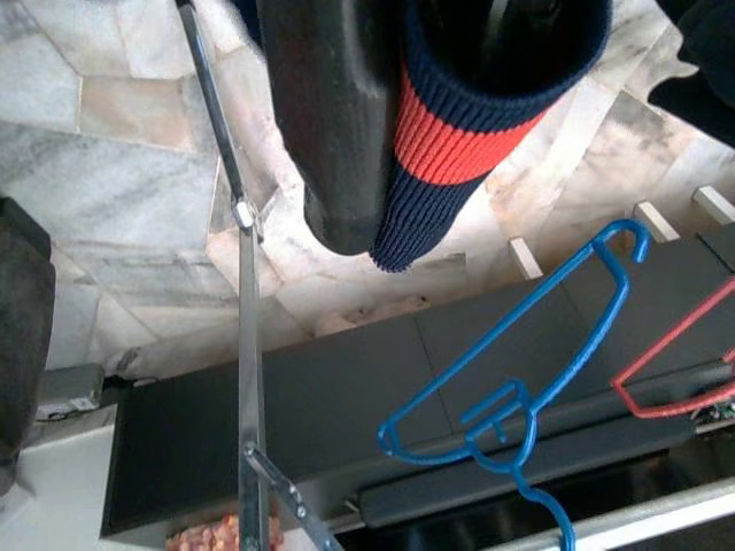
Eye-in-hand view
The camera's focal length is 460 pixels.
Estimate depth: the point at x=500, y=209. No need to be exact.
1162 mm
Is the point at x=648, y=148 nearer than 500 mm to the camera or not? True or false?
false
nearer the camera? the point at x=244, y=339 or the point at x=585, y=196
the point at x=244, y=339
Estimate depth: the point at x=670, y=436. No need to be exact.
952 mm
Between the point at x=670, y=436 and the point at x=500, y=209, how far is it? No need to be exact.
628 mm
